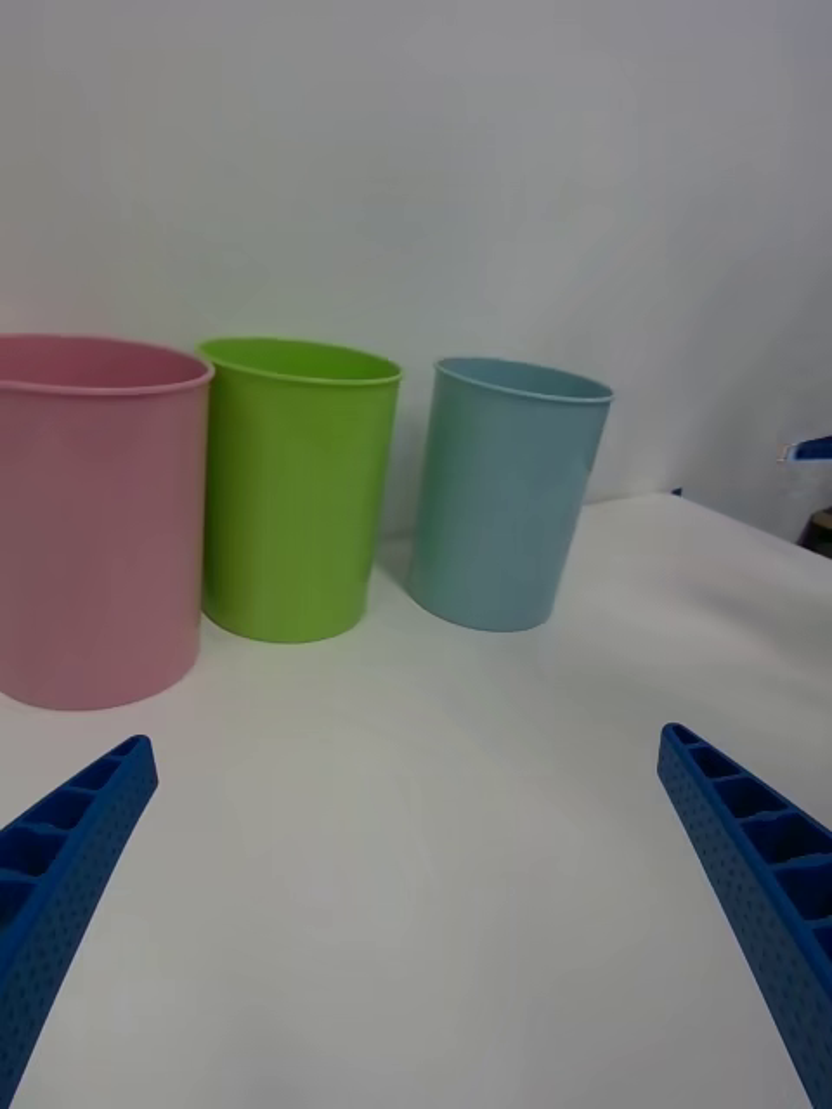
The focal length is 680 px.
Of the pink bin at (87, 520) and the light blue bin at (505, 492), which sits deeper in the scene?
The light blue bin is the farther one.
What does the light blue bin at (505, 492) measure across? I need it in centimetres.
13.9 centimetres
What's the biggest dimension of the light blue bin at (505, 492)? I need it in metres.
Probably 0.254 metres.
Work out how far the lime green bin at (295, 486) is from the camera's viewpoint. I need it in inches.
Depth: 18.7 inches.
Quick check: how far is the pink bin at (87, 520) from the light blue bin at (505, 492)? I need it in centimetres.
Best guess: 30.7 centimetres.
